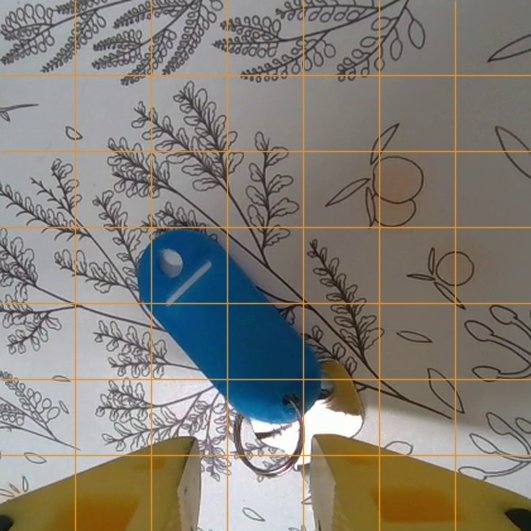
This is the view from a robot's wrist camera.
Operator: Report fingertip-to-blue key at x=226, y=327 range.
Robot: 2.6cm
